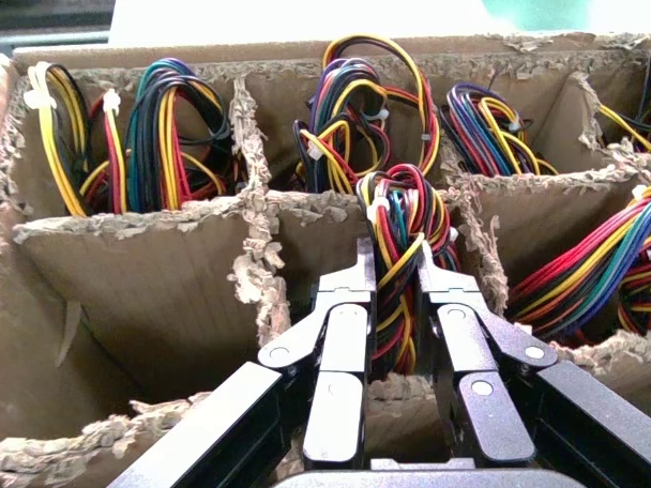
How much farther away does the point at x=140, y=143 sit than the point at x=495, y=330?
1. 3.0 centimeters
2. 5.2 centimeters
3. 9.0 centimeters
3
From the camera, how far is the point at x=78, y=249?
1. 27.6 centimeters
2. 19.4 centimeters
2
Q: distance between the point at x=574, y=296 and the point at x=78, y=249?
1. 20.5 centimeters
2. 44.0 centimeters
1
Please report the distance between the lens and the point at x=257, y=152.
1. 20.8 centimeters
2. 4.9 centimeters
3. 10.1 centimeters
4. 2.3 centimeters
1
Depth ordering question: the point at x=574, y=296 in front of the point at x=475, y=172 relative to the camera?
1. No
2. Yes
2
What's the camera depth reading for the point at x=486, y=253?
1. 9.2 centimeters
2. 19.5 centimeters
2
